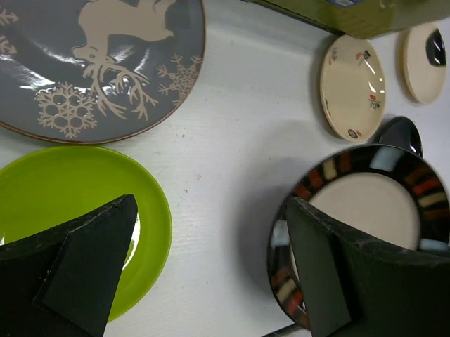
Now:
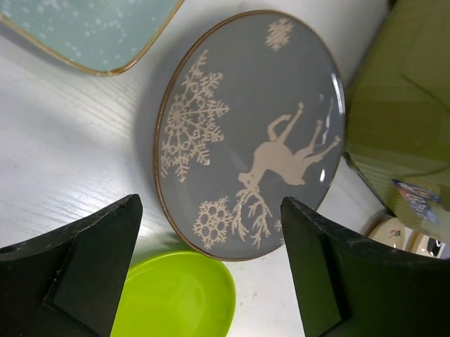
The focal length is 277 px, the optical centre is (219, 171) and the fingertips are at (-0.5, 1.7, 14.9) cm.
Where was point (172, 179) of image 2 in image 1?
out of view
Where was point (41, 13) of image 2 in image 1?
out of view
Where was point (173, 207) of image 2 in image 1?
out of view
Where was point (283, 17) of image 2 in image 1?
out of view
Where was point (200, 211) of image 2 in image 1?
[40, 104]
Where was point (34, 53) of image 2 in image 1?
out of view
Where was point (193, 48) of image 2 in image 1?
out of view
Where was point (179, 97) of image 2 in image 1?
out of view
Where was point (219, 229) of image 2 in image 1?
[81, 116]
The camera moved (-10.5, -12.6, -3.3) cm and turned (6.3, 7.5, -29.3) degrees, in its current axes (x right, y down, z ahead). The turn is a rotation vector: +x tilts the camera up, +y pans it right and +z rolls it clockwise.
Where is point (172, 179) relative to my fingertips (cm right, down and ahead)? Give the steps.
In image 1: out of view, so can't triangulate
Depth ≈ 20.1 cm
Right of the camera = (x − centre x) × depth ÷ focal length = (172 − 219) × 20.1 ÷ 277 = -3.4 cm
Down from the camera = (y − centre y) × depth ÷ focal length = (179 − 171) × 20.1 ÷ 277 = 0.6 cm
From the fingertips = (right, down, depth) − fingertips = (-3.4, 0.6, 20.1) − (-0.5, 1.7, 14.9) = (-2.9, -1.1, 5.2) cm
Is that point where the fingertips would close? no
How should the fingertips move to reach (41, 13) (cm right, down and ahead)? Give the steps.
In image 1: out of view, so can't triangulate
Depth ≈ 13.8 cm
Right of the camera ≈ -9.0 cm
Down from the camera ≈ -8.0 cm
From the fingertips = (right, down, depth) − fingertips = (-9.0, -8.0, 13.8) − (-0.5, 1.7, 14.9) = (-8.5, -9.7, -1.1) cm
Is that point where the fingertips would close? no
